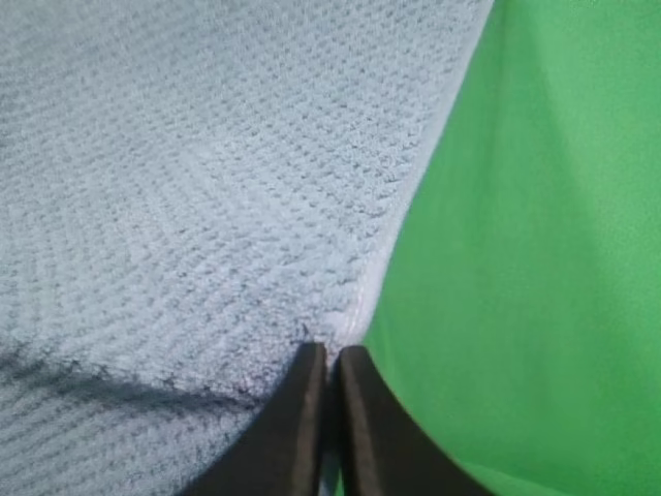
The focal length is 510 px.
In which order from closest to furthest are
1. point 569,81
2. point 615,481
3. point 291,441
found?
point 291,441
point 615,481
point 569,81

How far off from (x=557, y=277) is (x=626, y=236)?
0.038 meters

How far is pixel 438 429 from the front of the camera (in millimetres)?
244

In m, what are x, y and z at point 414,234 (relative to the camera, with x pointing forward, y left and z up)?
(0.256, -0.042, 0.000)

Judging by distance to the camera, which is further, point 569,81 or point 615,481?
point 569,81

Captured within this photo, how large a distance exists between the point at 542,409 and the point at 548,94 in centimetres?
15.3

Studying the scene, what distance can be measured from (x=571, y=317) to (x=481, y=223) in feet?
0.199

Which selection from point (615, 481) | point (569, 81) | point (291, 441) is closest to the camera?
point (291, 441)

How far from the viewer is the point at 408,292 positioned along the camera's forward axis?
252 mm

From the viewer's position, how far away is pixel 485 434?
241 mm

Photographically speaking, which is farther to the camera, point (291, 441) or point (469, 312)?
point (469, 312)

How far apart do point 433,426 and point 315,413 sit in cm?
17.6

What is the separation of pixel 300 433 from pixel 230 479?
0.015 meters

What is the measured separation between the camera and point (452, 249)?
9.96 inches

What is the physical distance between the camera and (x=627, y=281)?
0.243m

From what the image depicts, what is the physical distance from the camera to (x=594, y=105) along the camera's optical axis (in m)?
0.254

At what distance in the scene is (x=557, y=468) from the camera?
236 millimetres

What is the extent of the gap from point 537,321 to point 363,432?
19.0 cm

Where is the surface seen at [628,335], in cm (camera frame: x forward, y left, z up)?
(24.0, -13.9, -4.7)

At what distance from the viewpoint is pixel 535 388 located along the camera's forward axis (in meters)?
0.242

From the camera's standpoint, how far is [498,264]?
250 mm

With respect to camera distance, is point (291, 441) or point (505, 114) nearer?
point (291, 441)

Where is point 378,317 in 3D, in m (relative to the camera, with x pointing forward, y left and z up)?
(0.253, -0.024, -0.041)
